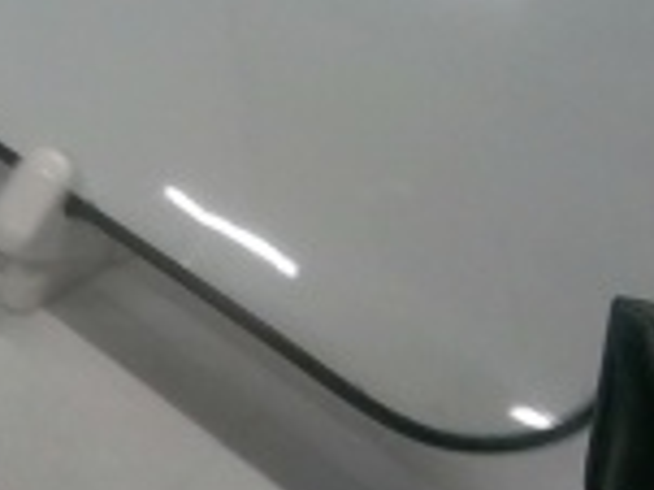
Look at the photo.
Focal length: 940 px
the point at (x=387, y=253) depth estimate: 6.7 inches
the point at (x=101, y=414) depth estimate: 7.3 inches
the point at (x=604, y=114) z-depth: 6.4 inches
the point at (x=305, y=88) depth: 7.0 inches
d(the point at (x=573, y=192), the point at (x=101, y=414)): 3.9 inches
the point at (x=461, y=175) depth from viewpoint: 6.6 inches
